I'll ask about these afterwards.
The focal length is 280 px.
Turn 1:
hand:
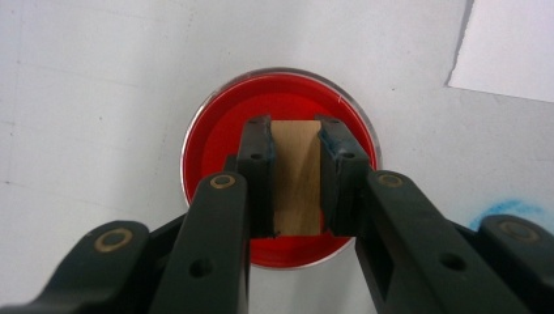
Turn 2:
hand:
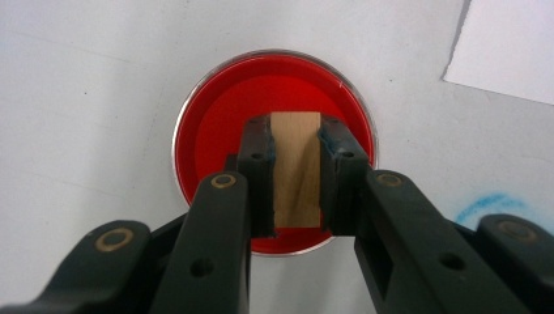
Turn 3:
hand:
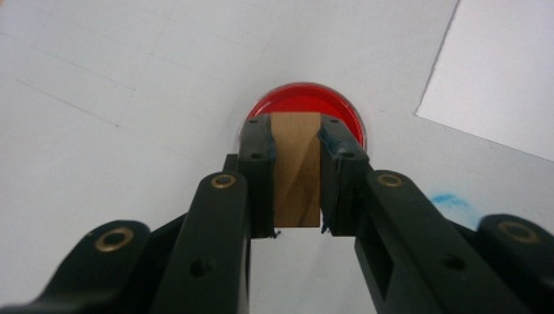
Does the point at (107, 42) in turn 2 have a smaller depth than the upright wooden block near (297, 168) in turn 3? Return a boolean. false
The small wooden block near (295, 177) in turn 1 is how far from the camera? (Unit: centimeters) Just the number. 9.4
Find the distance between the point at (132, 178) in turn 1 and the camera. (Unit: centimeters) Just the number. 13.5
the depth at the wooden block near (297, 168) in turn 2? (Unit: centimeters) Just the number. 9.3
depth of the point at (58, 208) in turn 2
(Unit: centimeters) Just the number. 13.2
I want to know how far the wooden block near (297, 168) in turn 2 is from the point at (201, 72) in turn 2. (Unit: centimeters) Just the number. 6.2
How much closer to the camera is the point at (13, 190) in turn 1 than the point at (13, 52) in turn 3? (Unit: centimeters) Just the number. 9.0
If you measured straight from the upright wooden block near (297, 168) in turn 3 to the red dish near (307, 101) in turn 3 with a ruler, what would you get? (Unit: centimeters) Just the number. 9.4
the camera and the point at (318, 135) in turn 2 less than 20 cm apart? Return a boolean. true
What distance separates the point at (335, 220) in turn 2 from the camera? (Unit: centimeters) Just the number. 8.0
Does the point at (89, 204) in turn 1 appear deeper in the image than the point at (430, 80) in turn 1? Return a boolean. true
